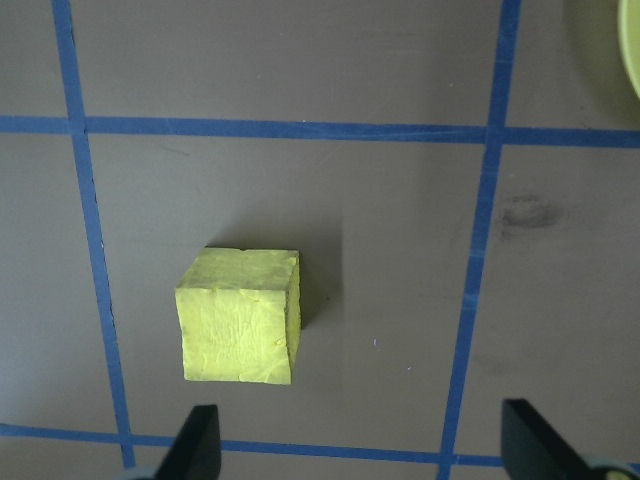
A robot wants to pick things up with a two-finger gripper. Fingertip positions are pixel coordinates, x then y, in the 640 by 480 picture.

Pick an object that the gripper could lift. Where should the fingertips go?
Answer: [[172, 301], [321, 308]]

